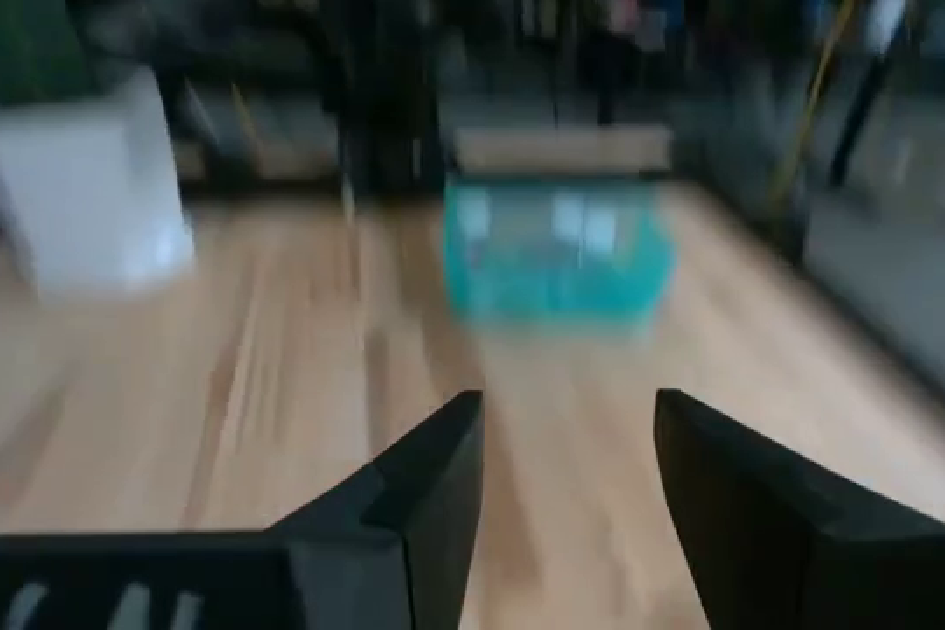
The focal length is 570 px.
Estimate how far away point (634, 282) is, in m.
0.443
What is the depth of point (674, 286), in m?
0.514
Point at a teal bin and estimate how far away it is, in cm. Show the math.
Location: (557, 245)
Edges: (445, 250), (672, 250)
Size in pixels = 672 - 445 = 227 px
True size ≈ 17.9 cm
Distance from the camera = focal length * true size / size in pixels = 570 * 17.9 / 227 = 44.9 cm
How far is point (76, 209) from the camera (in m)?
0.391
